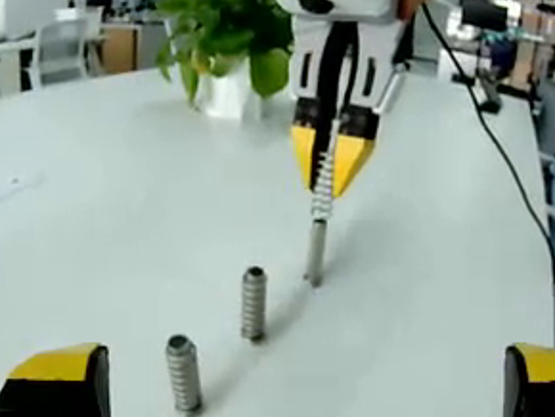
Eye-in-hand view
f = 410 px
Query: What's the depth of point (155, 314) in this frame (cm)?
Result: 28.2 centimeters
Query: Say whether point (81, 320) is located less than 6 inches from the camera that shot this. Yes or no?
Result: No
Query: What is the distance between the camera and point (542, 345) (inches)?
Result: 10.2 inches
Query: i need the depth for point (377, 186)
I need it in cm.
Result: 52.5 centimeters
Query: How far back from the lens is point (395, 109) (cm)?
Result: 95.9 centimeters
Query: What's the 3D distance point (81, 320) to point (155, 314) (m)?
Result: 0.057 meters
